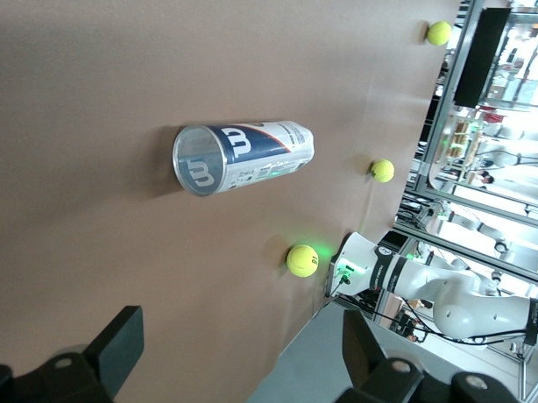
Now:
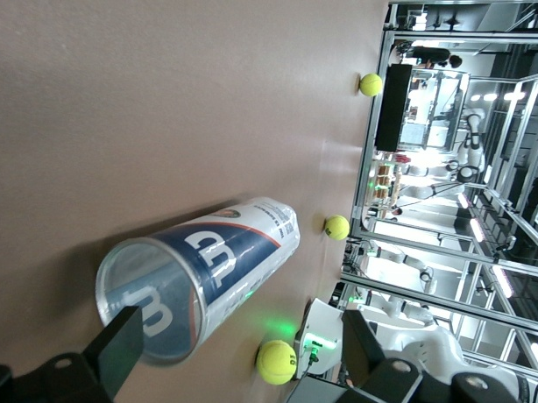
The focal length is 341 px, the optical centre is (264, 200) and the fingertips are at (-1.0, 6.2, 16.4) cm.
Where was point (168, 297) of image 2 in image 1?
[213, 169]
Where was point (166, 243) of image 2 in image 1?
[211, 130]
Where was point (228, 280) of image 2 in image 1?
[243, 156]
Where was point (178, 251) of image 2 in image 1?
[217, 135]
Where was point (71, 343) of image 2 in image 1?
[158, 181]
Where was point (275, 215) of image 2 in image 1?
[291, 132]
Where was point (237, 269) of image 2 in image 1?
[251, 153]
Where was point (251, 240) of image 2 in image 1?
[267, 142]
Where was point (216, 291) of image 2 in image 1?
[234, 159]
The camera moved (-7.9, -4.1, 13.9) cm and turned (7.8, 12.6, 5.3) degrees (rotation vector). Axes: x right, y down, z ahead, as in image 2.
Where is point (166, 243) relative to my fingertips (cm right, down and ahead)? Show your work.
In image 1: (211, 130)
Lens distortion: small
Corrected for the turn = (211, 130) rotated by (-7.8, -12.6, -5.3) degrees = (127, 184)
Disparity in y = 184 - 243 = -59 px
Pixels from centre = 184 - 200 = -16 px
Depth = (focal length × move down - pixels from centre × move ahead) / disparity = (341 × (-4.1) - (-16) × 13.9) / (-59) = (-1398.1 - (-222.4)) / (-59) = -1175.7 / (-59) = 19.9 cm
Right of the camera = (x - centre x) × depth / focal length = (166 - 264) × 19.9 / 341 = -5.7 cm
Down from the camera = (y - centre y) × depth / focal length = (243 - 200) × 19.9 / 341 = 2.5 cm
From the fingertips = (right, down, depth) - fingertips = (-5.7, 2.5, 19.9) - (-1.0, 6.2, 16.4) = (-4.7, -3.7, 3.5) cm
Would the fingertips close on that exact spot? no
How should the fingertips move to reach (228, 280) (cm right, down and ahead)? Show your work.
In image 1: (243, 156)
Lens distortion: small
Corrected for the turn = (243, 156) rotated by (-7.8, -12.6, -5.3) degrees = (164, 208)
Disparity in y = 208 - 280 = -72 px
Pixels from centre = 208 - 200 = 8 px
Depth = (focal length × move down - pixels from centre × move ahead) / disparity = (341 × (-4.1) - 8 × 13.9) / (-72) = (-1398.1 - 111.2) / (-72) = -1509.3 / (-72) = 21.0 cm
Right of the camera = (x - centre x) × depth / focal length = (228 - 264) × 21.0 / 341 = -2.2 cm
Down from the camera = (y - centre y) × depth / focal length = (280 - 200) × 21.0 / 341 = 4.9 cm
From the fingertips = (right, down, depth) - fingertips = (-2.2, 4.9, 21.0) - (-1.0, 6.2, 16.4) = (-1.2, -1.3, 4.6) cm
Would the fingertips close on that exact spot? no
